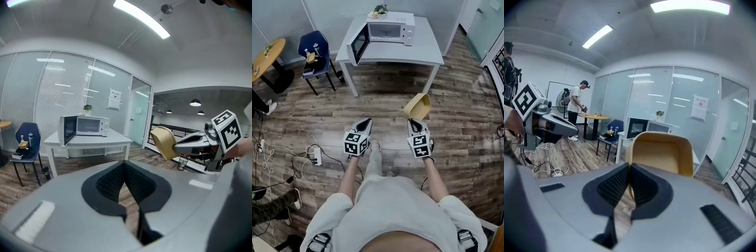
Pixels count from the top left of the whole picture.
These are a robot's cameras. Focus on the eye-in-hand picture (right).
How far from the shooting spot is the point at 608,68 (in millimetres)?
2458

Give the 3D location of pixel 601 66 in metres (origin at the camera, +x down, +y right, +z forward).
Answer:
(-2.698, -1.284, 2.694)

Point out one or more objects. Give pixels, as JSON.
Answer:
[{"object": "white notice", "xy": [699, 106]}]

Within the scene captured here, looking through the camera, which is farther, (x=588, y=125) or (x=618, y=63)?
(x=588, y=125)

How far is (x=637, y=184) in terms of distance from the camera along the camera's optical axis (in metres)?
0.09

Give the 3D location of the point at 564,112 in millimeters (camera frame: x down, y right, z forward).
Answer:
(-421, -2125, 1926)

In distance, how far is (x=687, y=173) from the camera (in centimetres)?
13.2

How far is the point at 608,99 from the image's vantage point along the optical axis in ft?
8.08

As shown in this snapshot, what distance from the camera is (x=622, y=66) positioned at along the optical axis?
82.11 inches

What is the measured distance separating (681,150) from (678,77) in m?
1.91

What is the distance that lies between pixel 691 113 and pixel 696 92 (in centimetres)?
47.1

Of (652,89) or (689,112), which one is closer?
(689,112)

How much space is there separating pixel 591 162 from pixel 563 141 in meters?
1.10

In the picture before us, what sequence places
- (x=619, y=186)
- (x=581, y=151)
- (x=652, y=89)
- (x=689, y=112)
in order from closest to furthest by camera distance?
1. (x=619, y=186)
2. (x=689, y=112)
3. (x=581, y=151)
4. (x=652, y=89)

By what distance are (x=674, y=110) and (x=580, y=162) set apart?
2148 millimetres

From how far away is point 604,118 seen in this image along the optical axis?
203.8cm

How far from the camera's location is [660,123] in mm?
892

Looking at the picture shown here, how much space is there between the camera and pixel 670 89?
4.754ft
